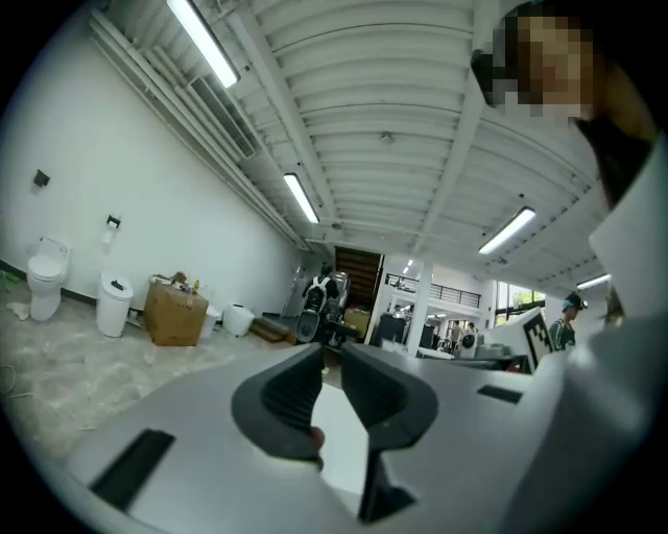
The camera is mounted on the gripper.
The point at <213, 274> is how far from the point at <255, 345>, in cm? -> It's about 146 cm.
The point at <471, 212> nearer to the lens than the point at <213, 274>? Yes or no? -> yes
Depth estimate for the point at <255, 345>, please. (Unit: cm) -> It's roughly 244 cm from the lens.
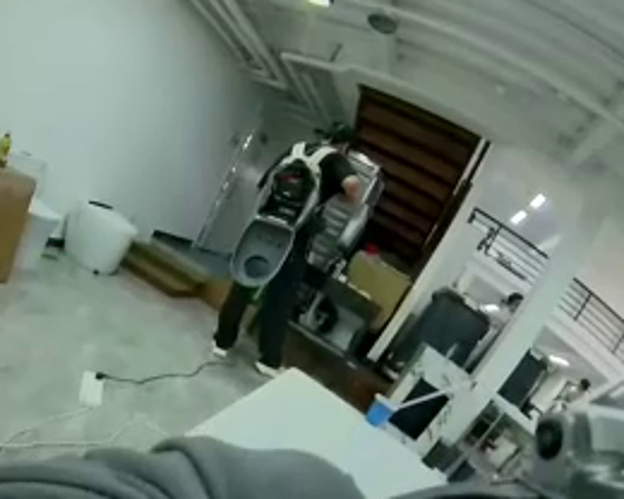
The point at <387, 85> is how far from the point at <181, 229>, in cm? -> It's about 272 cm.
The point at <142, 329> nearer to the lens than the point at <452, 212>? Yes or no? -> yes
Depth estimate for the point at <514, 394>, please. (Unit: cm) -> It's roughly 315 cm from the lens.
